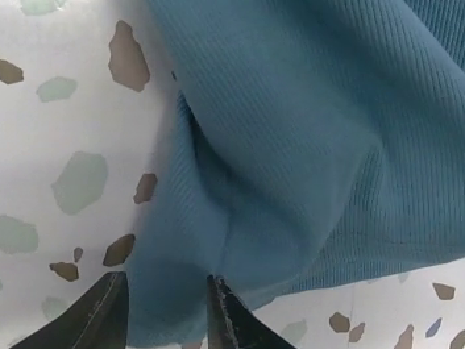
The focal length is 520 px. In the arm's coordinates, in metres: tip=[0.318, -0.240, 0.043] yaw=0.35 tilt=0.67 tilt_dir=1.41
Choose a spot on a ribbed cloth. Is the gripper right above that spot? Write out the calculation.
Ribbed cloth: pixel (389, 44)
Spot straight below the gripper: (150, 265)
Error right in the image ≈ 0.066 m
Error up in the image ≈ 0.067 m
Image right, in the arm's axes = (cos(yaw), sin(yaw)) = (cos(0.35), sin(0.35)) = (0.939, 0.343)
Image up, in the arm's axes = (-sin(yaw), cos(yaw)) = (-0.343, 0.939)
Move = error right × image right + error up × image up = 0.066 × (0.939, 0.343) + 0.067 × (-0.343, 0.939) = (0.039, 0.086) m
New position = tip + move = (0.318, -0.240) + (0.039, 0.086) = (0.357, -0.154) m
Length of the move = √(0.039² + 0.086²) = 0.094 m
Lined up (within 0.02 m)? 0.094 ≥ 0.02, so no
